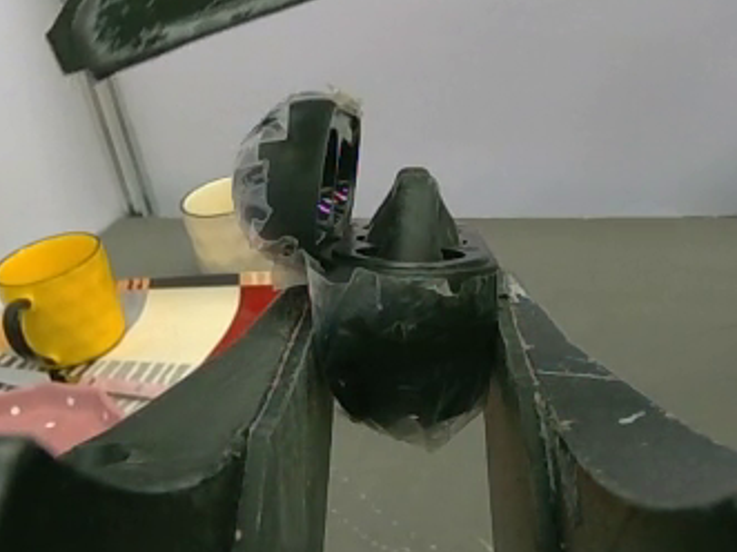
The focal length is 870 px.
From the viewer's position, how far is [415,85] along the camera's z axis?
0.855 metres

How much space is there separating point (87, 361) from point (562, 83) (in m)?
0.487

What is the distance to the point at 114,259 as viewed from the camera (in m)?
0.921

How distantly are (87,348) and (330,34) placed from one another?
0.379m

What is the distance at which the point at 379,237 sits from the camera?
117 mm

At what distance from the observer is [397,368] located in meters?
0.110

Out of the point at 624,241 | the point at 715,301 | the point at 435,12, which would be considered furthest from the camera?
the point at 435,12

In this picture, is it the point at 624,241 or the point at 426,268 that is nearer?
the point at 426,268

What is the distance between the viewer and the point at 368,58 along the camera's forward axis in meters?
0.859

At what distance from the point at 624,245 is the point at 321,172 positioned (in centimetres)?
65.9

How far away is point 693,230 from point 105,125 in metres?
0.662

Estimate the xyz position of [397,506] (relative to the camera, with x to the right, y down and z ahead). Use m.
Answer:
(0.018, 0.135, 0.533)

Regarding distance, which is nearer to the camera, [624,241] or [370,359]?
[370,359]

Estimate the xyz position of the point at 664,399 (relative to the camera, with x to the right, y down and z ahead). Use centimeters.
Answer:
(19.1, 7.9, 56.4)

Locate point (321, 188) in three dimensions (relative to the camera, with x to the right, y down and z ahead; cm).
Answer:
(-0.6, -1.2, 11.9)

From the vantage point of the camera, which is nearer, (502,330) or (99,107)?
(502,330)

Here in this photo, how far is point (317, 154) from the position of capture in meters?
0.120

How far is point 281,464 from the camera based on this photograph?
0.085m

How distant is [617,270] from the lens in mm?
708

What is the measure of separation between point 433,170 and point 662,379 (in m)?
0.384

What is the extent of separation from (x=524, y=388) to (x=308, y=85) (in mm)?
838

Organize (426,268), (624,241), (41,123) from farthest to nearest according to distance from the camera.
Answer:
(41,123) → (624,241) → (426,268)

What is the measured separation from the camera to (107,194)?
1.042 m
